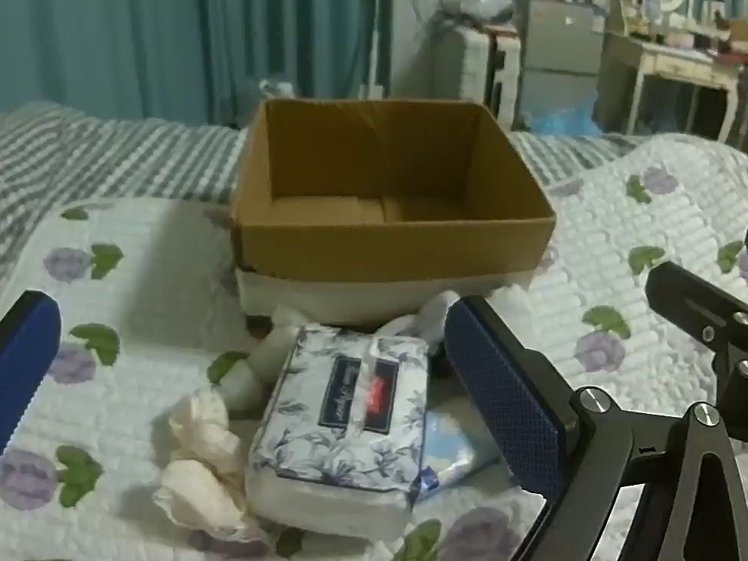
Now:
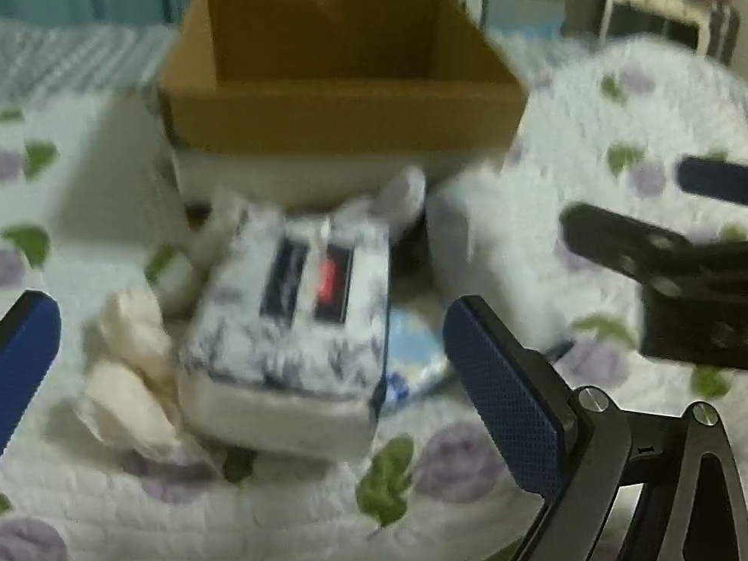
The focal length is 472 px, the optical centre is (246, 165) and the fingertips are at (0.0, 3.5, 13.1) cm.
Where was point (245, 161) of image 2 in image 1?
[305, 285]
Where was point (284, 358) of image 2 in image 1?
[338, 460]
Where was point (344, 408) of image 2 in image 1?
[385, 499]
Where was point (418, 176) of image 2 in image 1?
[454, 298]
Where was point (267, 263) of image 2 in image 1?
[325, 380]
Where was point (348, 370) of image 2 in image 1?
[391, 469]
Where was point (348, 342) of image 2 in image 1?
[392, 447]
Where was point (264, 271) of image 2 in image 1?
[323, 387]
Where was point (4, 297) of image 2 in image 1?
[73, 390]
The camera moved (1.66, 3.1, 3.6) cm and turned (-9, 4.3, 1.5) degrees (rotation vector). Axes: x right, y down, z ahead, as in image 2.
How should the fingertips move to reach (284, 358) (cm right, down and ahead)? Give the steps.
In image 1: (338, 460)
Lens distortion: too large to triangulate
Estimated depth ≈ 17.0 cm
Right of the camera ≈ 1.4 cm
Down from the camera ≈ 7.4 cm
Offset = (right, down, depth) − fingertips = (1.4, 7.4, 17.0) − (0.0, 3.5, 13.1) = (1.4, 3.9, 3.9) cm
Between the fingers? no
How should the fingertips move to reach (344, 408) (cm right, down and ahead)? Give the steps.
In image 1: (385, 499)
Lens distortion: too large to triangulate
Estimated depth ≈ 15.6 cm
Right of the camera ≈ 3.6 cm
Down from the camera ≈ 9.0 cm
Offset = (right, down, depth) − fingertips = (3.6, 9.0, 15.6) − (0.0, 3.5, 13.1) = (3.6, 5.5, 2.5) cm
Between the fingers? no
